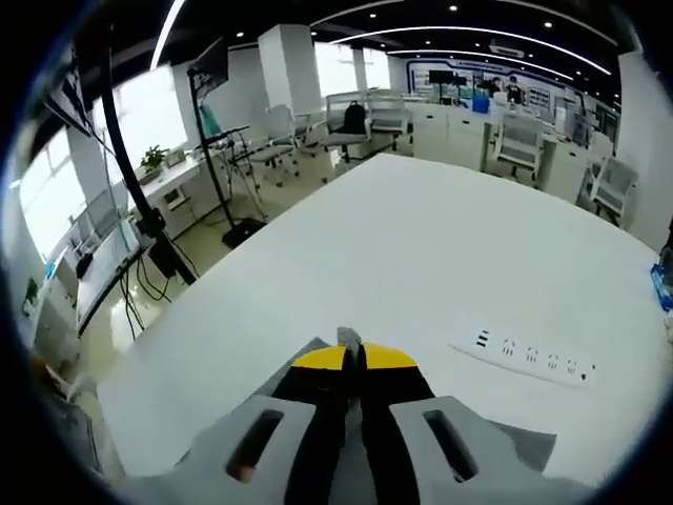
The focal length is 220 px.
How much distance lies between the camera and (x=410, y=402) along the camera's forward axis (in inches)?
2.50

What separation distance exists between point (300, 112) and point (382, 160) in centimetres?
355.8

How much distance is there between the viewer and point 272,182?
267.1cm

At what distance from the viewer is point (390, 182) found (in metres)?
0.611

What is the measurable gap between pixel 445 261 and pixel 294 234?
307mm

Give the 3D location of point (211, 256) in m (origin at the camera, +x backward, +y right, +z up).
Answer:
(-1.744, -1.225, -0.083)

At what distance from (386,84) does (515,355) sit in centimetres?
705.6

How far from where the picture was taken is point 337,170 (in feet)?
8.685

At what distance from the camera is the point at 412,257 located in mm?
376

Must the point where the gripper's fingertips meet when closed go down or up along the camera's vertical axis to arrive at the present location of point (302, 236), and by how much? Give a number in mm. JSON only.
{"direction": "up", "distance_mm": 78}

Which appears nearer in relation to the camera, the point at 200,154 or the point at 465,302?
the point at 465,302

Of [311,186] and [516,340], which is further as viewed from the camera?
[311,186]

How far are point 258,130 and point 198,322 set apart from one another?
15.082 ft

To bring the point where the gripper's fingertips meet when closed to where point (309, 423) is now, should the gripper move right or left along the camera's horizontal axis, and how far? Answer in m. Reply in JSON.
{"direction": "left", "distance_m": 0.023}

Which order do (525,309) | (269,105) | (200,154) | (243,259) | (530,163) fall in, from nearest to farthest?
(525,309), (243,259), (530,163), (200,154), (269,105)

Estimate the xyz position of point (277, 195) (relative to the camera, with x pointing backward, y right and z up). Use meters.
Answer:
(-2.346, -0.786, 0.574)

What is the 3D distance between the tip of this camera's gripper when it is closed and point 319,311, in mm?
198

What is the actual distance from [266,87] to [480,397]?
15.362 feet

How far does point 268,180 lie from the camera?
2.764m

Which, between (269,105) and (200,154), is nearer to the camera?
(200,154)

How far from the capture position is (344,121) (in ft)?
7.278

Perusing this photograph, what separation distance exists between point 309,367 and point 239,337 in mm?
255

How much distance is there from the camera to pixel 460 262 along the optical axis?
0.352 metres

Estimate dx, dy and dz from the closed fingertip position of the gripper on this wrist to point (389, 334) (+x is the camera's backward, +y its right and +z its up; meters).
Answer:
(-0.147, 0.043, -0.059)

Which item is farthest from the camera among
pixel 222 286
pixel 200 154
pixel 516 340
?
pixel 200 154

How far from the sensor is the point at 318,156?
3274 mm

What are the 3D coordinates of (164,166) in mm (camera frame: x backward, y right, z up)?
(-1797, -2117, 925)
